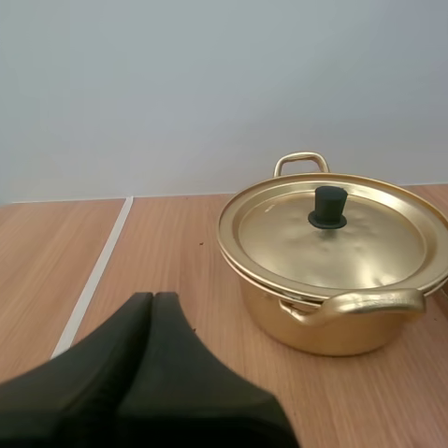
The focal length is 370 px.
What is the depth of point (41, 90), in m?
0.443
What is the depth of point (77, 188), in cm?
51.5
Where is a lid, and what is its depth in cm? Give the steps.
Position in the image: (317, 237)
Edge pixels: (234, 196), (440, 281)
Size in the image = sqrt((440 - 234)^2 + (281 - 196)^2) = 223 px
Actual size: about 17.1 cm
Depth = focal length * actual size / size in the image = 370 * 17.1 / 223 = 28.4 cm
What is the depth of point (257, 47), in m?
0.401
